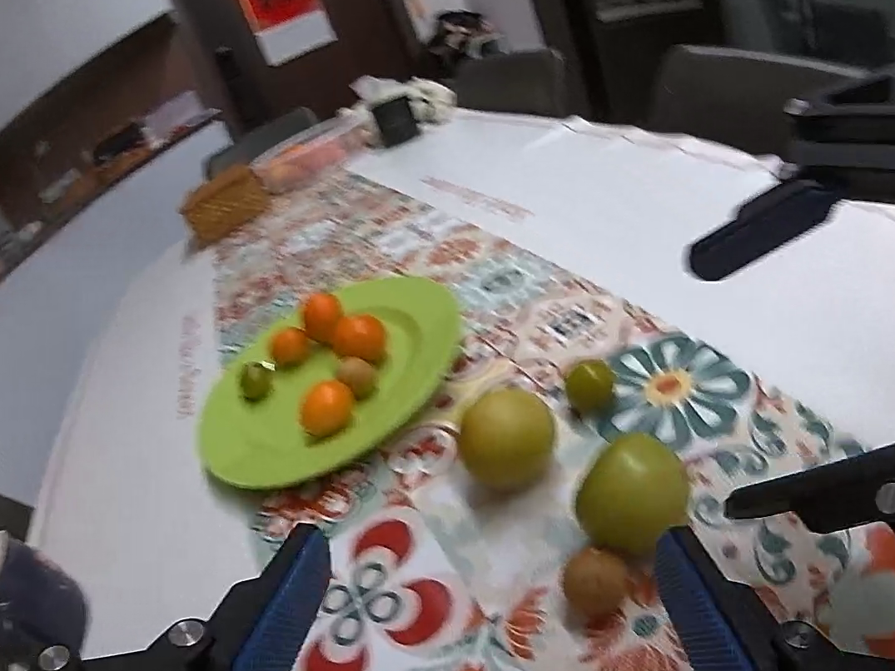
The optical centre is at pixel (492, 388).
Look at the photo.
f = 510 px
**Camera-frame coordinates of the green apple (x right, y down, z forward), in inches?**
2.1, 1.4, 7.4

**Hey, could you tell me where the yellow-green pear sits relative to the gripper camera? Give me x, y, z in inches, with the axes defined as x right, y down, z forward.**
0.3, 0.7, 8.9

